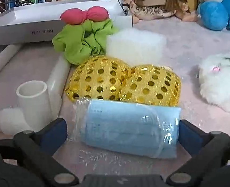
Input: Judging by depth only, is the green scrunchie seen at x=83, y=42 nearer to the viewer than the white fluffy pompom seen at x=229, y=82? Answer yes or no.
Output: No.
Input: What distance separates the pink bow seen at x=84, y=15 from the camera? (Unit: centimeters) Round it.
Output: 26
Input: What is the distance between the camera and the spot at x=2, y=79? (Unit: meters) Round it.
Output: 0.24
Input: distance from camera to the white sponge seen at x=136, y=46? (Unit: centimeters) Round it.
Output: 22
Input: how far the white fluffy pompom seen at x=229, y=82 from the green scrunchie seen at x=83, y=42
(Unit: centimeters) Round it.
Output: 18
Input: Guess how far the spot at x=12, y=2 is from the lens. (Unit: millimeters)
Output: 517
